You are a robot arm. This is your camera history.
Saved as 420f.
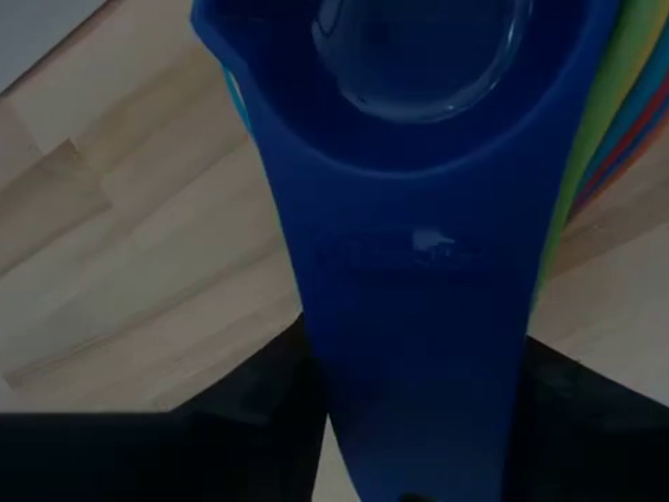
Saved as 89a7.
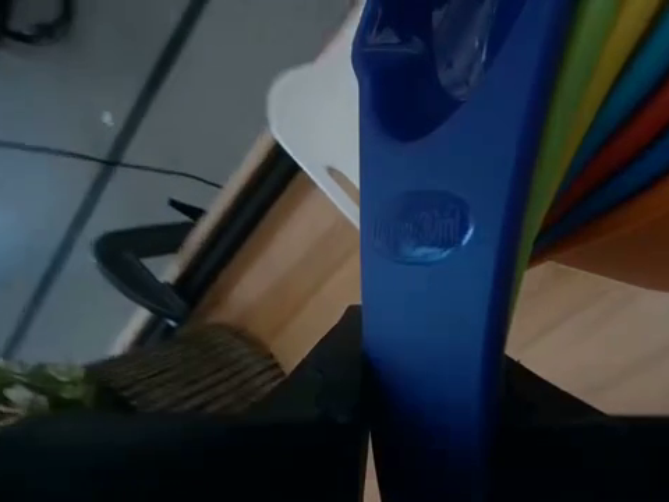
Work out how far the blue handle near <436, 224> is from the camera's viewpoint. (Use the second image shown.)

6.1 cm.

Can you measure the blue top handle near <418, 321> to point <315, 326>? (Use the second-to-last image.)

1.8 cm.

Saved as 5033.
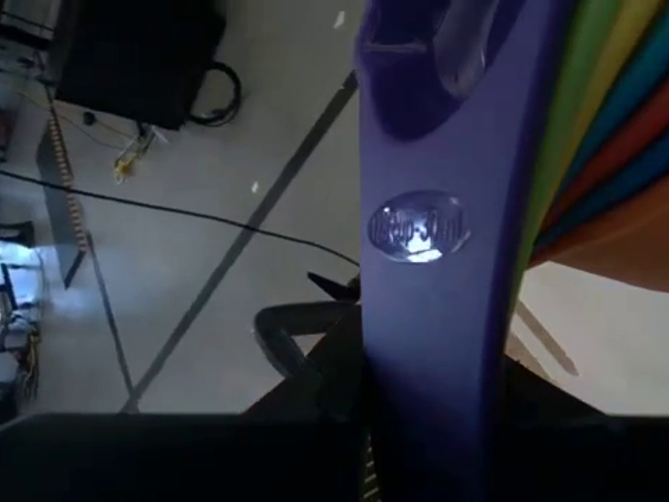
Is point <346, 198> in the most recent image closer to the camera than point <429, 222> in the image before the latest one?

No.

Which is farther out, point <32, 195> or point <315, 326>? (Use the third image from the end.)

Point <32, 195>.

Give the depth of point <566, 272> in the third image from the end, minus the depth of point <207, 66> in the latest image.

-201.9 cm.

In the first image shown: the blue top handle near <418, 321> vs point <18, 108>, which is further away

Point <18, 108>.

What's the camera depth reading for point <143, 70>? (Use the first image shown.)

14.9 cm.

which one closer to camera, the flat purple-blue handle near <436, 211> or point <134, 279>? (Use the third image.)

The flat purple-blue handle near <436, 211>.

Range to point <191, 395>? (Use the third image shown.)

215.4 cm.

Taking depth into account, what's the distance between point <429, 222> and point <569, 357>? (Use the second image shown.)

22.3 cm.

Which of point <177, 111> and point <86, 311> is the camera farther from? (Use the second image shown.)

Point <86, 311>.

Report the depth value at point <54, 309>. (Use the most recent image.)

348.2 cm.

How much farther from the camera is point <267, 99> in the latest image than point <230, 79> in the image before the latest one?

48.6 cm.

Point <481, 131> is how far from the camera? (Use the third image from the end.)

6.1 cm.

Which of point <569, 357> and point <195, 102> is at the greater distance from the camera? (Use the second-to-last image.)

Point <195, 102>.

